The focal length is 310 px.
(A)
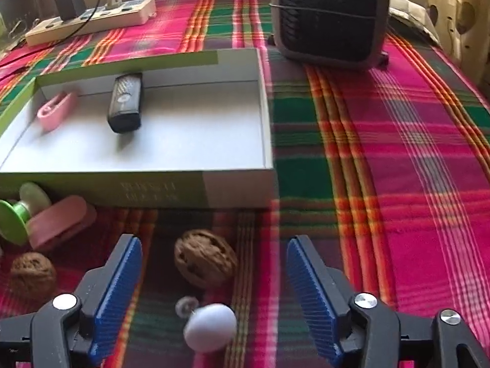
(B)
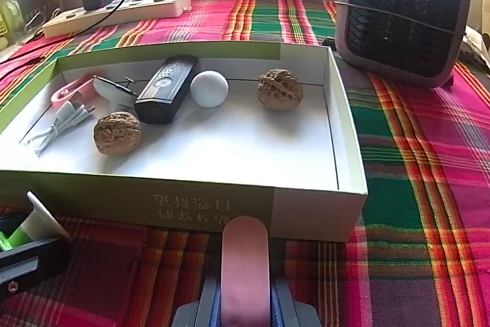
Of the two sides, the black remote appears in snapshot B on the left.
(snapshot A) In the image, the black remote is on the left.
